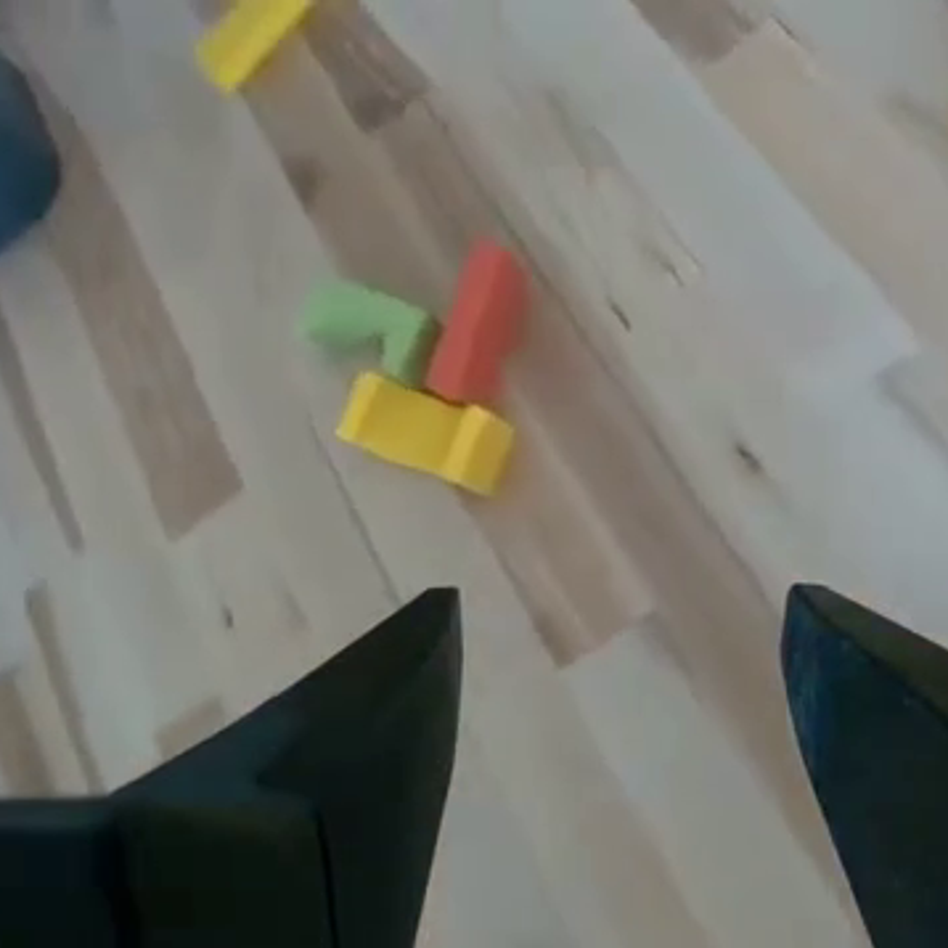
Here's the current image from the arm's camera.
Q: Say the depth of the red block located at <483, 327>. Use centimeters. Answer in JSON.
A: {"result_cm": 33.7}
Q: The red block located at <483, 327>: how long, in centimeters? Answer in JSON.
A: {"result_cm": 6.3}
